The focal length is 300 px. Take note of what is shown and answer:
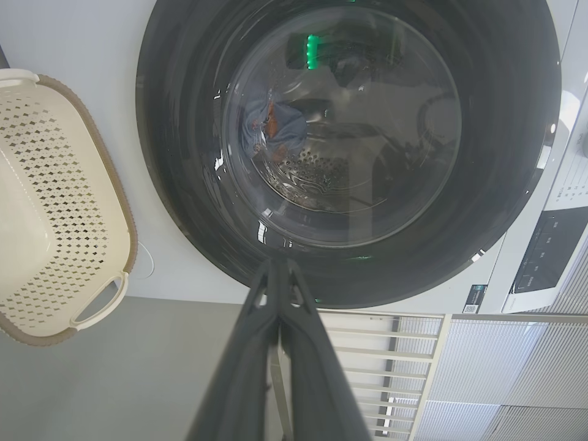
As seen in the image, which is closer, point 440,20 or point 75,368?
point 440,20

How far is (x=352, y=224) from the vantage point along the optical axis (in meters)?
0.423

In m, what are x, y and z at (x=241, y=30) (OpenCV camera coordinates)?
(-0.055, -0.200, 0.306)

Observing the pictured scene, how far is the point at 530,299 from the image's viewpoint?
0.471 metres

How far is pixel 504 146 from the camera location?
0.970 ft

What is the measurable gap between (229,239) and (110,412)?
47.0 cm

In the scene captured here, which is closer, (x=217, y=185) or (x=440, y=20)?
(x=440, y=20)

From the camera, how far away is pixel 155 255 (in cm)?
50.4

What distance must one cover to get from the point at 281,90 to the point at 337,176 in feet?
0.439

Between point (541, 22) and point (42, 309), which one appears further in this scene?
point (42, 309)

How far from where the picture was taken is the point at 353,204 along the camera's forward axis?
16.36 inches

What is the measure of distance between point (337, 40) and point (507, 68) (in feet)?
0.558

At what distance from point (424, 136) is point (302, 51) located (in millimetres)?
169

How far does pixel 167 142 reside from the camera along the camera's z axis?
34.5 centimetres

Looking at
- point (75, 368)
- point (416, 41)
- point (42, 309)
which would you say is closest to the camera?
point (416, 41)

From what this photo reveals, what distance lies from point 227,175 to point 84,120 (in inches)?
7.75

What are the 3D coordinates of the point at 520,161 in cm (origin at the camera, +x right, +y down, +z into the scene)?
(22.2, -5.8, 29.1)

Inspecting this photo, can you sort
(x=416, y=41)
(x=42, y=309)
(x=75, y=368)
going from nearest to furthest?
1. (x=416, y=41)
2. (x=42, y=309)
3. (x=75, y=368)

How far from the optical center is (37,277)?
430mm

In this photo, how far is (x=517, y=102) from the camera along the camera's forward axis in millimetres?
267

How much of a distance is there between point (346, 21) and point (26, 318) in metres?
0.522

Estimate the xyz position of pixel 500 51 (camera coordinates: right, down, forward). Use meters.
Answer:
(0.180, -0.147, 0.253)

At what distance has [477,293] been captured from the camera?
46.3cm
